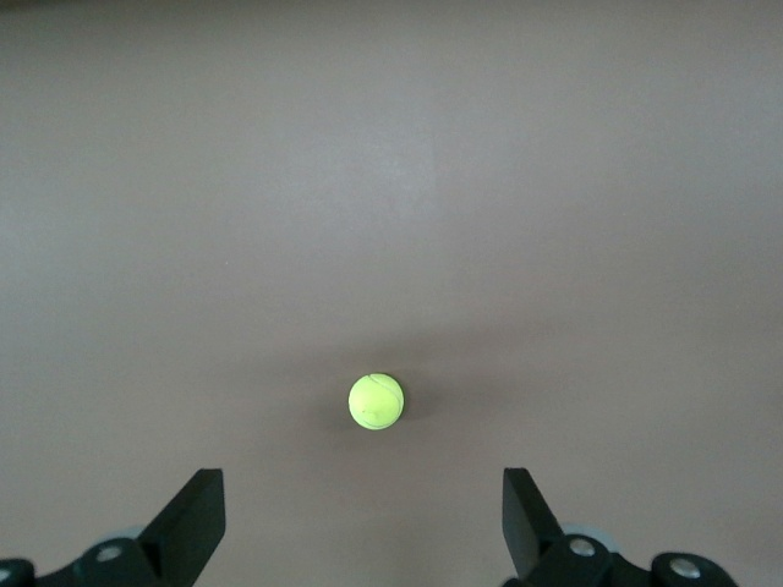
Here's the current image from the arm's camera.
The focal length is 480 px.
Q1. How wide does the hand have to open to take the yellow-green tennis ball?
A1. That'd be about 6.3 centimeters.

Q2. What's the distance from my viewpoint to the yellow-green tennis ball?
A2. 54.8 centimeters from the camera.

